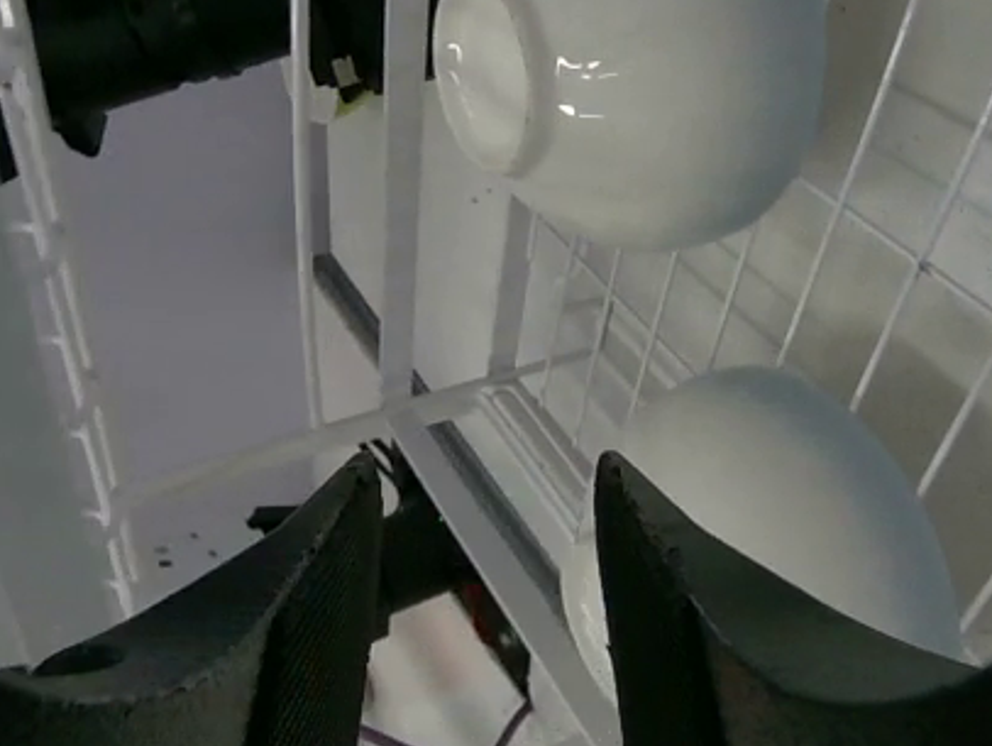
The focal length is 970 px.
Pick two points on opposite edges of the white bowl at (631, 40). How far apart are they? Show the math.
True size ≈ 10.5 cm
Edges: (436, 75), (822, 67)
Size in pixels = √((822 − 436)² + (75 − 67)²) = 386 px
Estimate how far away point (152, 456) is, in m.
0.887
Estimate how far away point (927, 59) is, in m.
0.263
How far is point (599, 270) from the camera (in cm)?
43.5
